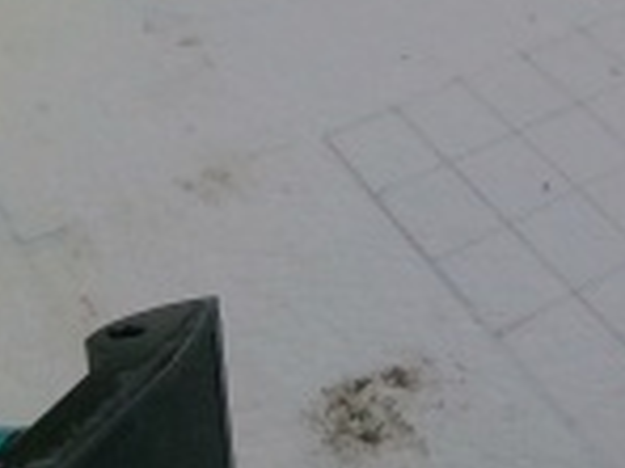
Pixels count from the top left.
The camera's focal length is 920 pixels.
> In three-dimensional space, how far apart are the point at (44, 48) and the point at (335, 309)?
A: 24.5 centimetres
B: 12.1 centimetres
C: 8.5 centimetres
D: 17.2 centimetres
B
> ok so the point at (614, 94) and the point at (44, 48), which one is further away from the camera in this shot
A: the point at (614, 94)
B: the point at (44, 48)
B
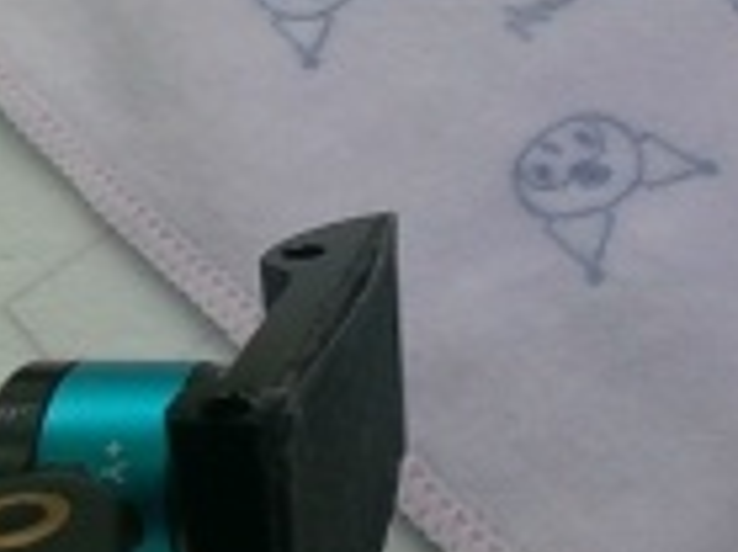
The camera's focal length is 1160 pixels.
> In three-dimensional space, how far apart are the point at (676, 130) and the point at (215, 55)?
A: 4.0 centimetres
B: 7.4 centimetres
B
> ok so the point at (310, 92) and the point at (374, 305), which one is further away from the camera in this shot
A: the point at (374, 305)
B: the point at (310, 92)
B
